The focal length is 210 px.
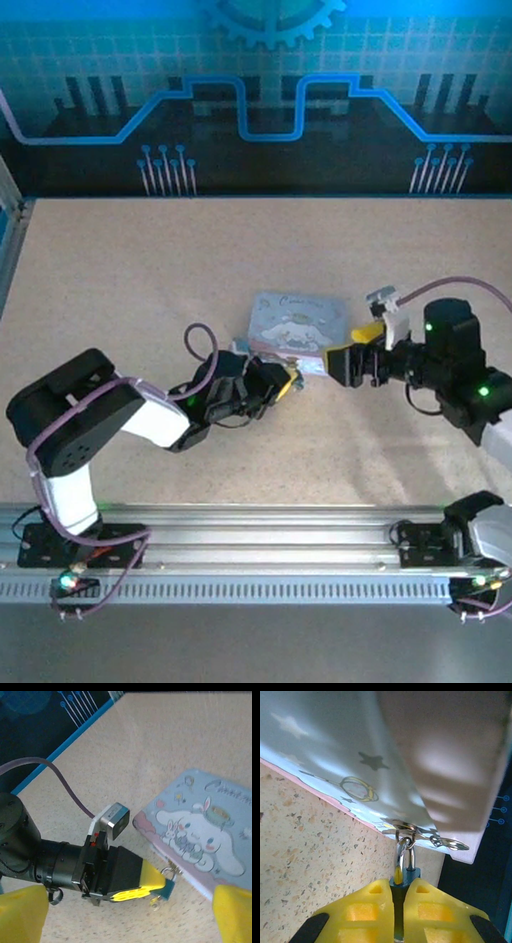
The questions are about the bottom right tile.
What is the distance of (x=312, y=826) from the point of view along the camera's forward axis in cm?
10.2

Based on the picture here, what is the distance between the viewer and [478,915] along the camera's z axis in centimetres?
6.1

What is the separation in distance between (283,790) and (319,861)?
1.77 inches

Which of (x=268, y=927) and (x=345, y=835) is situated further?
(x=345, y=835)

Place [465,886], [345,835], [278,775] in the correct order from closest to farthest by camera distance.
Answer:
[278,775] < [345,835] < [465,886]

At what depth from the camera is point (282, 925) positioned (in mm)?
98

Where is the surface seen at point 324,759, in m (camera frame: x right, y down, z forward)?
(-0.019, -0.018, 0.063)

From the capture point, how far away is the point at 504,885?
1.850 feet

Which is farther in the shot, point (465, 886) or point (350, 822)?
point (465, 886)

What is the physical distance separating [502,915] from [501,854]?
166mm

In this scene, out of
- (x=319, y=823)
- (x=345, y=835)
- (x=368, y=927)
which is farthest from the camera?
(x=345, y=835)

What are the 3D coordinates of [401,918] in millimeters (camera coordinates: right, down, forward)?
(7, 42, 85)

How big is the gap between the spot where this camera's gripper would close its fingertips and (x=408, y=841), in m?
0.023

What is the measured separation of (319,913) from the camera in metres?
0.064

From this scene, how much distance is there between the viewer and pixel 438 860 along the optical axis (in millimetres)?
478

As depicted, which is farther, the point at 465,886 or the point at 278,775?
the point at 465,886

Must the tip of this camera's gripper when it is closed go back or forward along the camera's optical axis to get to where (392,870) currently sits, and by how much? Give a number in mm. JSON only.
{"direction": "forward", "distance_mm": 122}

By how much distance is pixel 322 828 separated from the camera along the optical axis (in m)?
0.108

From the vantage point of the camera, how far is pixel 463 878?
0.608m

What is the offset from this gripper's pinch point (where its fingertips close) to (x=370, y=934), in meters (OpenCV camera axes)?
(-0.010, -0.001, -0.035)

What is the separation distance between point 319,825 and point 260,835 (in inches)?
1.20

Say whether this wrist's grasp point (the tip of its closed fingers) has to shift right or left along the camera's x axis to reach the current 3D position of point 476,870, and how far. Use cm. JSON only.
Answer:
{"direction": "right", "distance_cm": 26.6}

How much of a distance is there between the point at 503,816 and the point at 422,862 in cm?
40.1

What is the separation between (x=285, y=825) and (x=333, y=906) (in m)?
0.041

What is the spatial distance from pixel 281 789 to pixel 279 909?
0.179 feet

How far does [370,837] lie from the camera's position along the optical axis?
15.8cm

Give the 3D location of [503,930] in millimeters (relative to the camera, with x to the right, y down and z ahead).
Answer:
(326, 315, 545)
